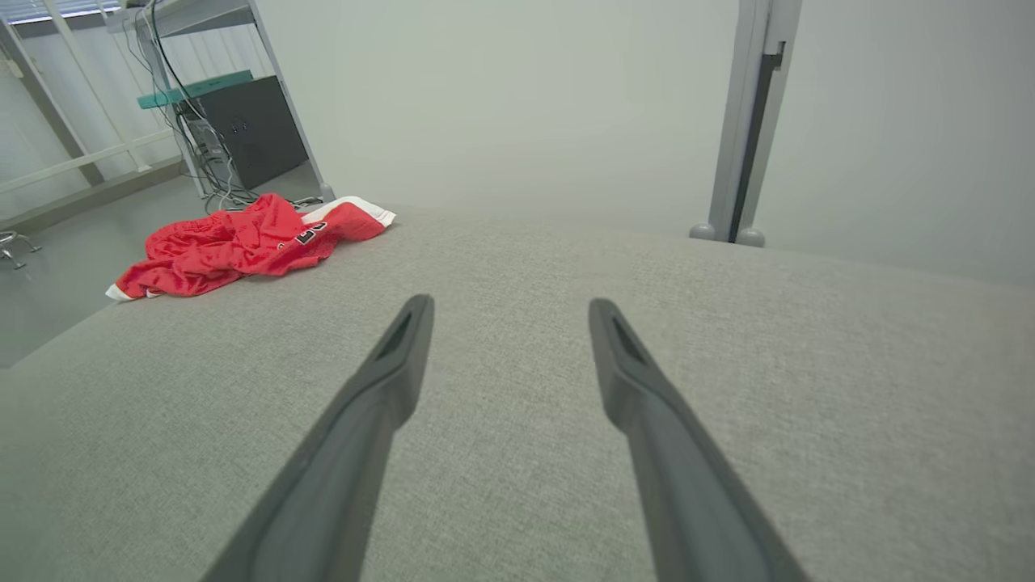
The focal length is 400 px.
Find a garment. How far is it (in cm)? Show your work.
Pixel: (243, 243)
Opposite edges: (117, 280), (365, 208)
Size in the image = √((365 - 117)² + (280 - 208)²) = 258 px
Physical size ≈ 29.1 cm
Distance from the camera = focal length · physical size / size in the image = 400 · 29.1 / 258 = 45.1 cm
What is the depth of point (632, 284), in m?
0.317
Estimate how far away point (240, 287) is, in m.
0.402
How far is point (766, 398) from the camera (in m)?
0.213
